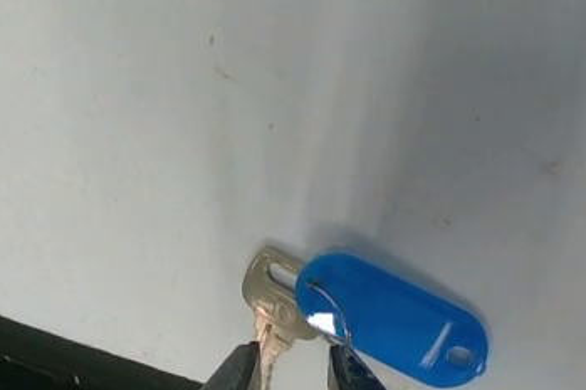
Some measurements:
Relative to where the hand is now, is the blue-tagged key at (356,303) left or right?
right
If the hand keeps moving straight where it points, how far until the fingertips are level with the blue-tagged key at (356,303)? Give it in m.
0.014m
